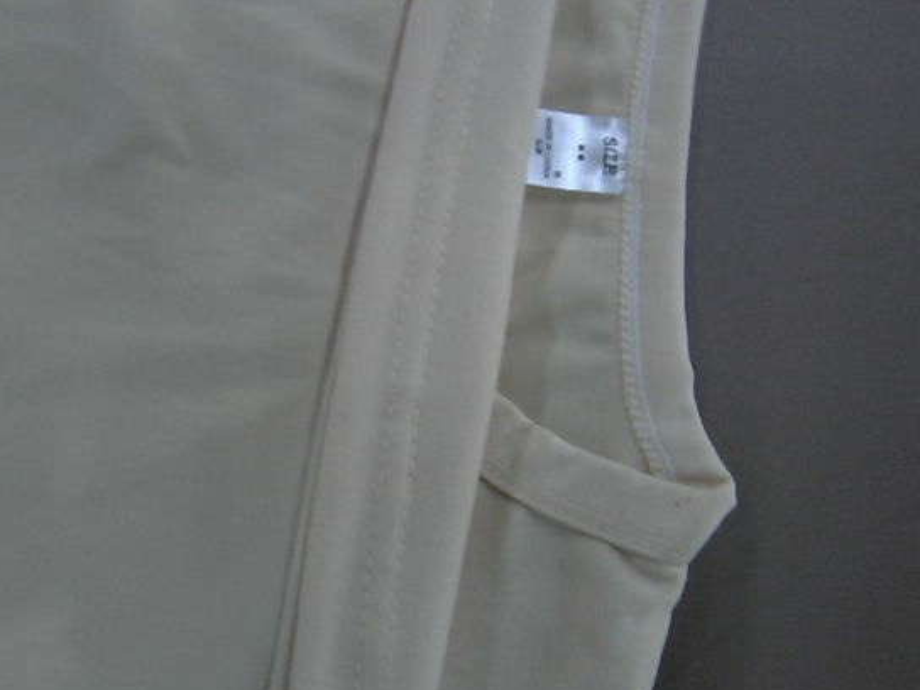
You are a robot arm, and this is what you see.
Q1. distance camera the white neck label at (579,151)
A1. 19.0 centimetres

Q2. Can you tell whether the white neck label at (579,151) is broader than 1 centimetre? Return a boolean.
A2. true

